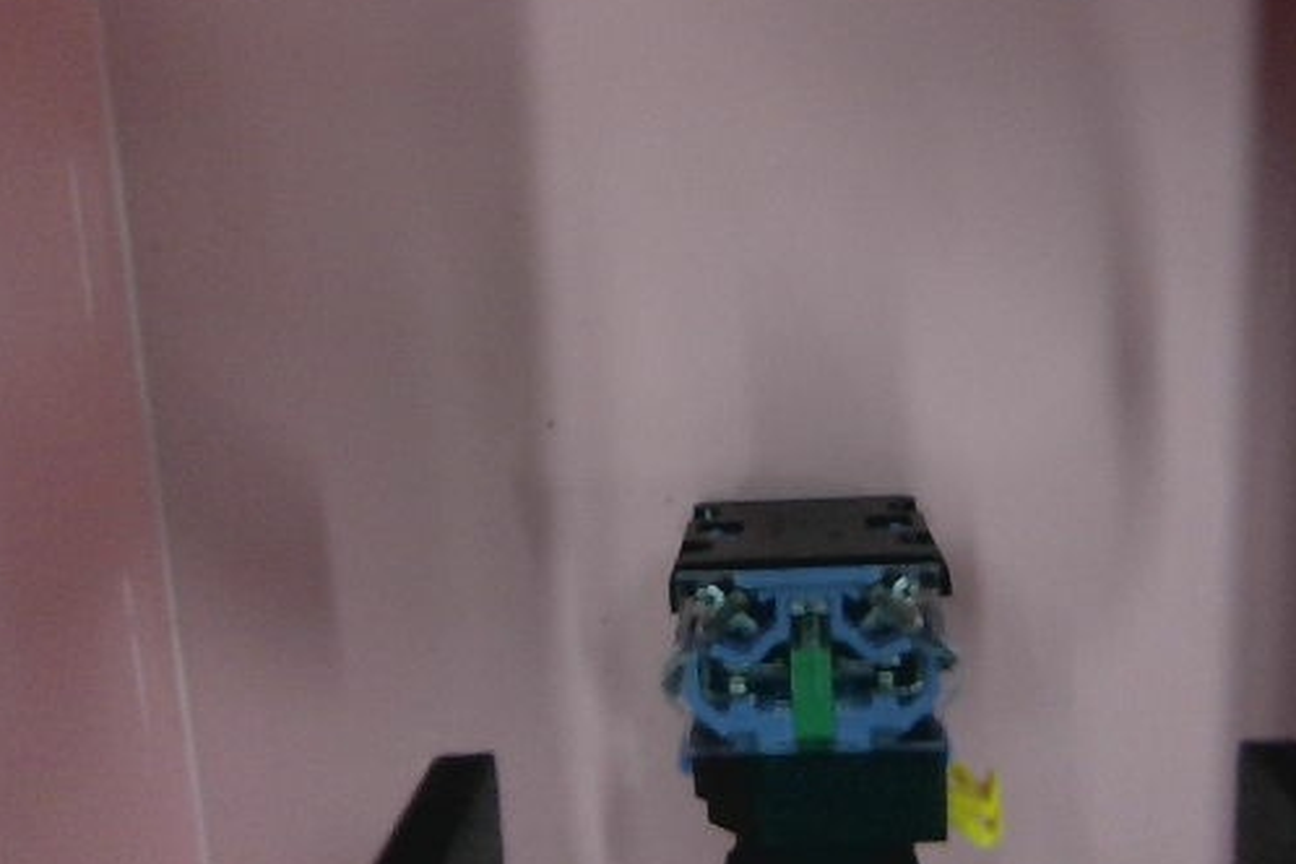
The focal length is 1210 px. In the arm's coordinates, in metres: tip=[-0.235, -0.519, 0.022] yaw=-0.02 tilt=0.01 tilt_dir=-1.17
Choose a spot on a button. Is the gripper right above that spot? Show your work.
Button: pixel (880, 857)
Going straight down, the gripper lands at: (860, 774)
Error right in the picture ≈ 0.002 m
Error up in the picture ≈ -0.008 m
Picture right, in the arm's axes = (cos(yaw), sin(yaw)) = (cos(-0.02), sin(-0.02)) = (1.000, -0.020)
Picture up, in the arm's axes = (-sin(yaw), cos(yaw)) = (0.020, 1.000)
Move = error right × picture right + error up × picture up = 0.002 × (1.000, -0.020) + (-0.008) × (0.020, 1.000) = (0.002, -0.008) m
New position = tip + move = (-0.235, -0.519) + (0.002, -0.008) = (-0.233, -0.527) m
Length of the move = √(0.002² + (-0.008)²) = 0.008 m
Lined up (within 0.02 m)? 0.008 < 0.02, so yes
